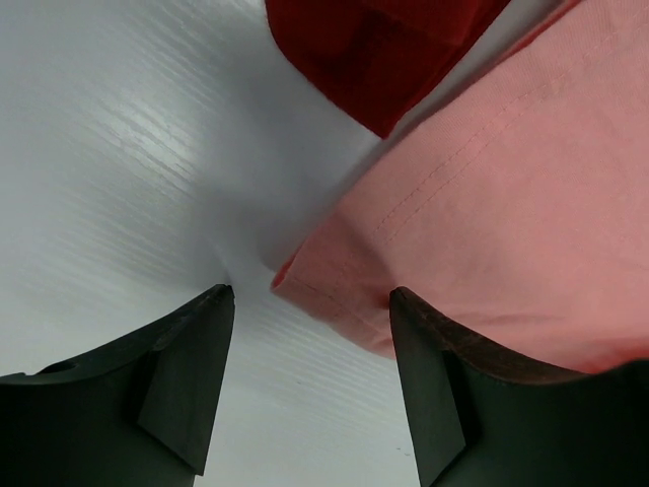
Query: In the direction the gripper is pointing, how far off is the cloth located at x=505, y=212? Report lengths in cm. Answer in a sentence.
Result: The approach depth from the fingertips to the cloth located at x=505, y=212 is about 1.9 centimeters.
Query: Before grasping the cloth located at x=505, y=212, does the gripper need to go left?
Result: no
